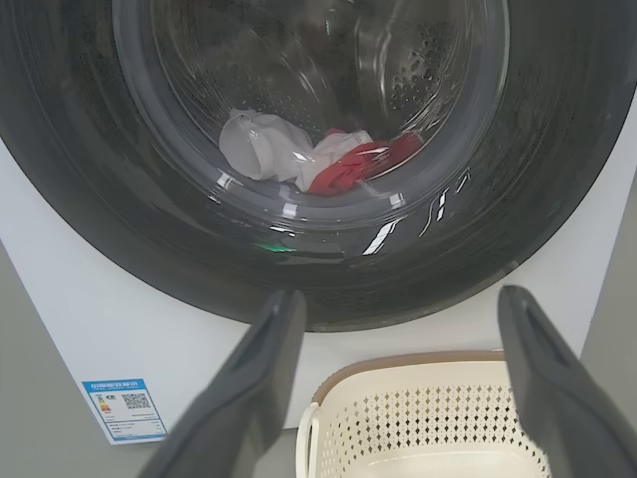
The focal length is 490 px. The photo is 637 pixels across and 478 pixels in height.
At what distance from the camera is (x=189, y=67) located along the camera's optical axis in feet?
1.606

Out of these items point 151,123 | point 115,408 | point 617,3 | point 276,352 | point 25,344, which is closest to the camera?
point 276,352

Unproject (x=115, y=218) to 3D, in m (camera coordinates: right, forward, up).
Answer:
(-0.167, 0.439, 0.016)

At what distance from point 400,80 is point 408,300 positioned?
22.2cm

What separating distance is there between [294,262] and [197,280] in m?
0.089

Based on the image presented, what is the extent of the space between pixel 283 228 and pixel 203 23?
199 millimetres

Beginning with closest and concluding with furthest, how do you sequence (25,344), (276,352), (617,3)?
1. (276,352)
2. (617,3)
3. (25,344)

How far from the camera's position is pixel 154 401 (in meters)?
0.607

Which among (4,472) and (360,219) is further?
(4,472)

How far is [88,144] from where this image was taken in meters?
0.418

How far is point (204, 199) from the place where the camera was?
0.464 metres

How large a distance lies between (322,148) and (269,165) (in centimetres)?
5.9

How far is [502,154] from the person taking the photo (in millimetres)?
399

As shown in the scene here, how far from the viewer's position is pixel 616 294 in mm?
822

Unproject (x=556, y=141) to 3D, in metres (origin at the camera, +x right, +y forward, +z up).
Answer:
(0.194, 0.374, 0.080)

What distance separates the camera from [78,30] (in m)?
0.390

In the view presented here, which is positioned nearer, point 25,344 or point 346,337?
point 346,337

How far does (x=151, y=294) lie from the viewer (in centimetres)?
51.8

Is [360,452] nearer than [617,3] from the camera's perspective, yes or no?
No

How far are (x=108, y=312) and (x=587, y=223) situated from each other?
1.640 feet

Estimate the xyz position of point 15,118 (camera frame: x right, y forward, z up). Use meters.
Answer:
(-0.219, 0.394, 0.088)

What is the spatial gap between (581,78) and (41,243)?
1.616 ft

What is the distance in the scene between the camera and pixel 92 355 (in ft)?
1.857
